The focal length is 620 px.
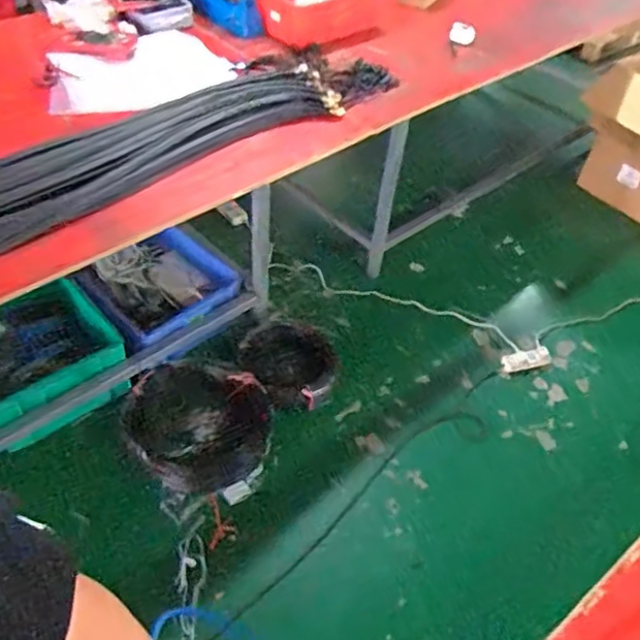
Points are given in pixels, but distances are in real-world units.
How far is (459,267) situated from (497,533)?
1.108 meters

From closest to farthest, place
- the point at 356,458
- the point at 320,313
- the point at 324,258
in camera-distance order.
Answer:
the point at 356,458 < the point at 320,313 < the point at 324,258

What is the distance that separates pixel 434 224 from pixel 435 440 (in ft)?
3.176

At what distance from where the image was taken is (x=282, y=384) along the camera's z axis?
190.1 cm

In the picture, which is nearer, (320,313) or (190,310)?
(190,310)

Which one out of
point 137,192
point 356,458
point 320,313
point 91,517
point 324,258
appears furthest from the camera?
point 324,258

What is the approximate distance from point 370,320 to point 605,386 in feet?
2.688

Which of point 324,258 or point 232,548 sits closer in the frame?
point 232,548

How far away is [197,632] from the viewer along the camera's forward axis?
1.476m

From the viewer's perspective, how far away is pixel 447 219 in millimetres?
2424

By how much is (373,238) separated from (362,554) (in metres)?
1.220

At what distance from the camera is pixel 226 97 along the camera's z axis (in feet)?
5.545

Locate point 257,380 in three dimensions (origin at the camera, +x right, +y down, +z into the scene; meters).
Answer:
(-0.191, 0.185, 1.896)

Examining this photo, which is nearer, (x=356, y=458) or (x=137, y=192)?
(x=137, y=192)

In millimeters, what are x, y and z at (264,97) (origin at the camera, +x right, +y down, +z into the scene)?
(-151, -609, 1694)

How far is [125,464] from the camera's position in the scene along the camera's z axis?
1.691m

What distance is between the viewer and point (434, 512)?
169.2 centimetres

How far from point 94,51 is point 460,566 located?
1.790 metres

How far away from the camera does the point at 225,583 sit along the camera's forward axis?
1.566 metres

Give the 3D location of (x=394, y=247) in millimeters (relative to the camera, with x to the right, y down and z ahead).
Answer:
(294, -286, 2435)

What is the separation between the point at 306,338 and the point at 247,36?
3.376ft

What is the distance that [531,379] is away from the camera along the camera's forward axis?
2.045 meters

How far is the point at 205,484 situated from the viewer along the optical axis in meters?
1.728
